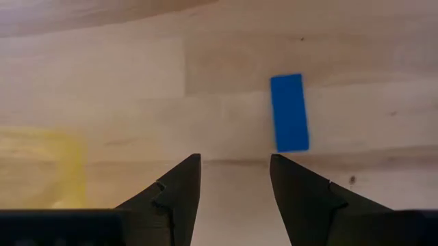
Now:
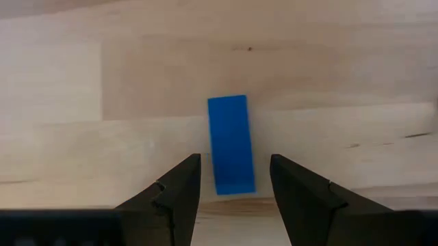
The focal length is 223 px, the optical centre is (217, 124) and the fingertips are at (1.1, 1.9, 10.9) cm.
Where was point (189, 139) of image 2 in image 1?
[255, 110]
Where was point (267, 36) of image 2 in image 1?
[318, 28]
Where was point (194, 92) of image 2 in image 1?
[258, 73]
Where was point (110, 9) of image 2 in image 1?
[193, 12]
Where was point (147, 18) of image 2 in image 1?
[220, 17]
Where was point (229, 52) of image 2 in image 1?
[286, 42]
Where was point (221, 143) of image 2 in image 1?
[280, 112]
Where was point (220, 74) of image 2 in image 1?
[280, 59]
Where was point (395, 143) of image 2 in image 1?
[425, 112]
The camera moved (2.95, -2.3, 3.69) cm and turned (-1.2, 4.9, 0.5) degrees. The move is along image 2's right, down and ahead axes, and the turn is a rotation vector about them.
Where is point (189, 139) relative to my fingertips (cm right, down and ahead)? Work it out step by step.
Same point in image 1: (255, 110)
Lens distortion: small
Corrected for the turn = (255, 110) rotated by (1.2, -4.9, -0.5) degrees = (236, 105)
Disparity in x = 236 - 189 = 47 px
Pixels from centre = 236 - 217 = 19 px
Depth = (focal length · move right - pixels from centre · move ahead) / disparity = (223 · 2.95 - 19 · 3.69) / 47 = (657.85 - 70.11) / 47 = 587.74 / 47 = 12.5 cm
Right of the camera = (x - centre x) · depth / focal length = (189 - 217) · 12.5 / 223 = -1.6 cm
Down from the camera = (y - centre y) · depth / focal length = (139 - 124) · 12.5 / 223 = 0.8 cm
Offset = (right, down, depth) - fingertips = (-1.6, 0.8, 12.5) - (1.1, 1.9, 10.9) = (-2.7, -1.1, 1.6) cm
Between the fingers? no
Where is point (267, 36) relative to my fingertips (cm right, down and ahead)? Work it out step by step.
Same point in image 1: (318, 28)
Lens distortion: small
Corrected for the turn = (318, 28) rotated by (1.2, -4.9, -0.5) degrees = (296, 25)
Disparity in x = 296 - 267 = 29 px
Pixels from centre = 296 - 217 = 79 px
Depth = (focal length · move right - pixels from centre · move ahead) / disparity = (223 · 2.95 - 79 · 3.69) / 29 = (657.85 - 291.51) / 29 = 366.34 / 29 = 12.6 cm
Right of the camera = (x - centre x) · depth / focal length = (267 - 217) · 12.6 / 223 = 2.8 cm
Down from the camera = (y - centre y) · depth / focal length = (36 - 124) · 12.6 / 223 = -5.0 cm
Offset = (right, down, depth) - fingertips = (2.8, -5.0, 12.6) - (1.1, 1.9, 10.9) = (1.7, -6.9, 1.7) cm
Between the fingers? no
